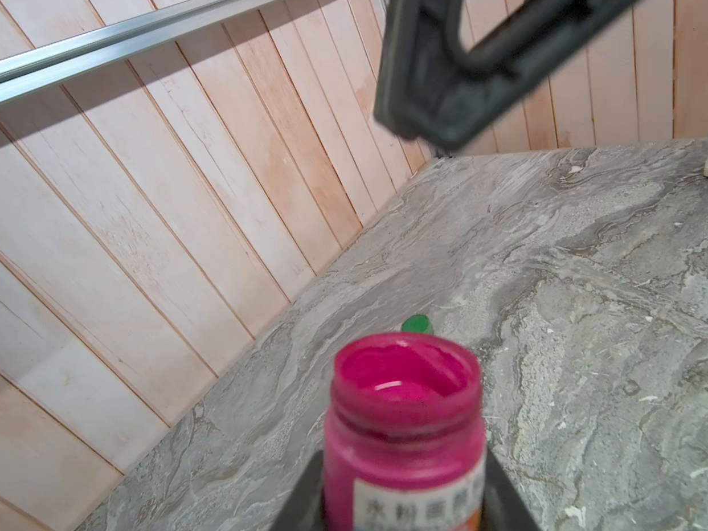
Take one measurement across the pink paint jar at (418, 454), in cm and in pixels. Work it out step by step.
Physical span ~ 3.0 cm
Edge pixels: (324, 453), (484, 455)
Span in the image = sqrt((484 - 324)**2 + (455 - 453)**2) = 160 px
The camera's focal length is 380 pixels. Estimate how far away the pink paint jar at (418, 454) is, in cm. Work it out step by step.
Depth = focal length * physical span / span in the image = 380 * 3.0 / 160 = 7.1 cm
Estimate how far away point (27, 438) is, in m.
0.394
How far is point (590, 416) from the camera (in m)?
0.300
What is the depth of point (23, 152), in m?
0.384
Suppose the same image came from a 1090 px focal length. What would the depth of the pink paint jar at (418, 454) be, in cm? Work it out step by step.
Depth = focal length * physical span / span in the image = 1090 * 3.0 / 160 = 20.4 cm
